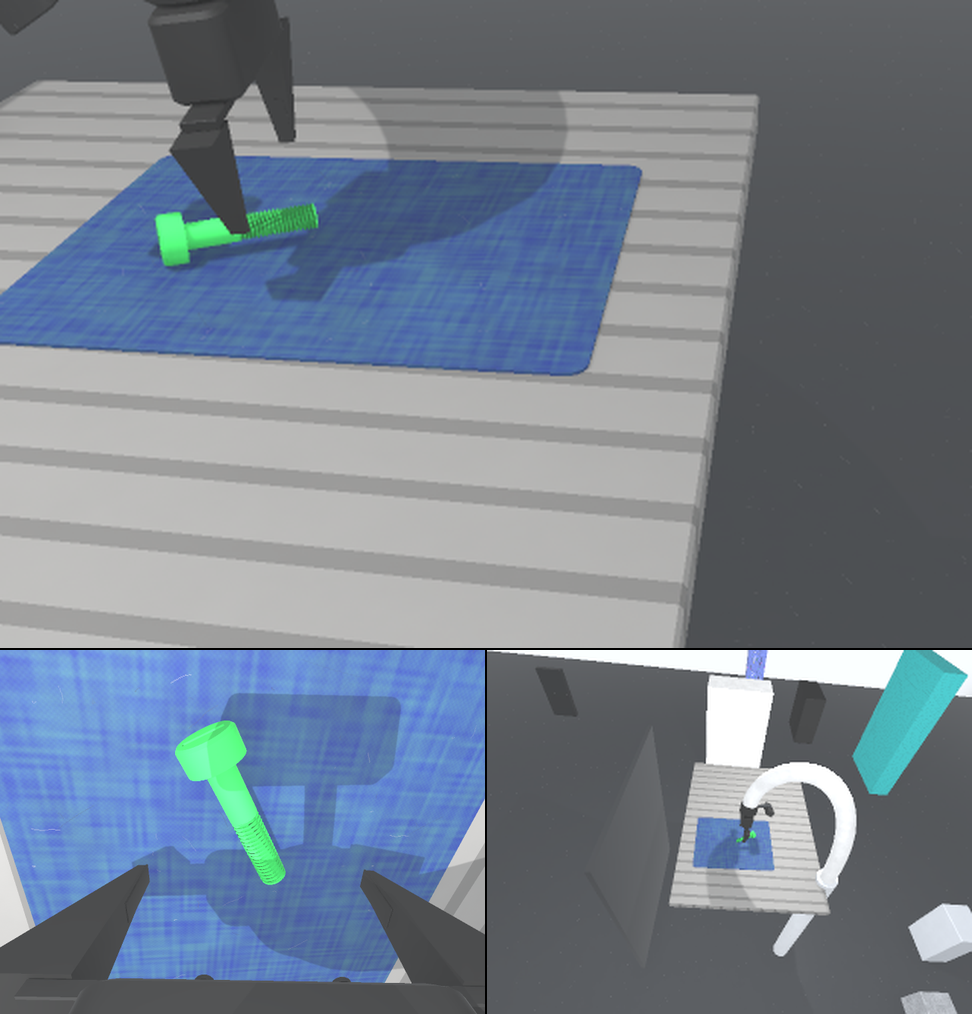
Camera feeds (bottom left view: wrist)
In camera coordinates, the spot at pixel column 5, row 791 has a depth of 151 millimeters.
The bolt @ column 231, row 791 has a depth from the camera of 144 millimeters.
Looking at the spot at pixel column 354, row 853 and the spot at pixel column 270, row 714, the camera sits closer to the spot at pixel column 270, row 714.
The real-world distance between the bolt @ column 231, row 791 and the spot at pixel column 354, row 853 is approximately 106 millimeters.
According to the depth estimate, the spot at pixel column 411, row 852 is 212 millimeters from the camera.
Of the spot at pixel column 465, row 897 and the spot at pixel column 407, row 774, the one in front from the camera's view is the spot at pixel column 407, row 774.
